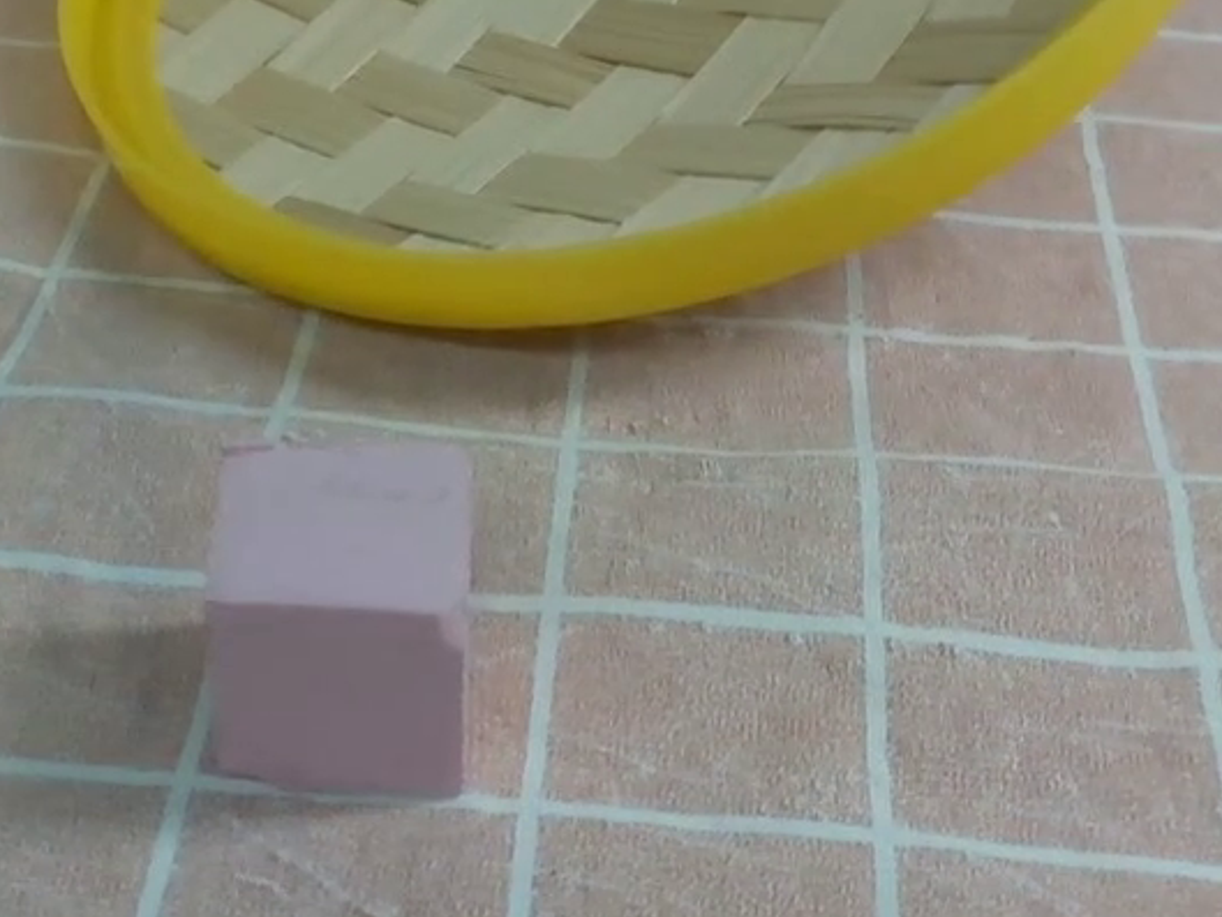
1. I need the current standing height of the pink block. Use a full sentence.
The pink block rises 1.4 inches from the table.
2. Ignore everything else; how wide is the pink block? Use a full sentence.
In reality, the pink block is 1.3 inches wide.
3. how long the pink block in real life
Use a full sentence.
At full length, the pink block measures close to 1.9 inches.
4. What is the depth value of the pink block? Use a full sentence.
The photo places the pink block at a depth of 10.6 inches.
